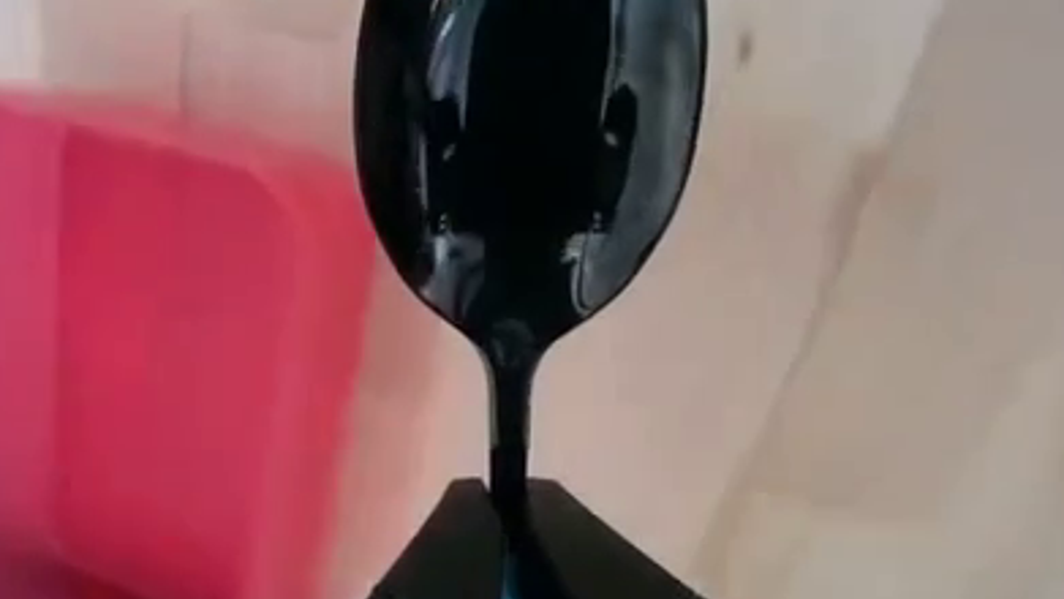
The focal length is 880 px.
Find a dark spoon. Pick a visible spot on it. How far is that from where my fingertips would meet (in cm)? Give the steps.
Where the fingertips would meet: at (507, 535), depth ≈ 11.0 cm
Dark spoon: at (532, 34), depth ≈ 8.8 cm
Ahead = object depth - fingertip depth = 8.8 - 11.0 = -2.2 cm
Right of the fingertips ≈ 0.1 cm
Down from the fingertips ≈ -5.4 cm
Straight-line distance = √(ahead² + right² + down²) = √((-2.2)² + 0.1² + (-5.4)²) = 5.8 cm
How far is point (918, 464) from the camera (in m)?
0.225
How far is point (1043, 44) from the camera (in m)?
0.189
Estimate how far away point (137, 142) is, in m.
0.267
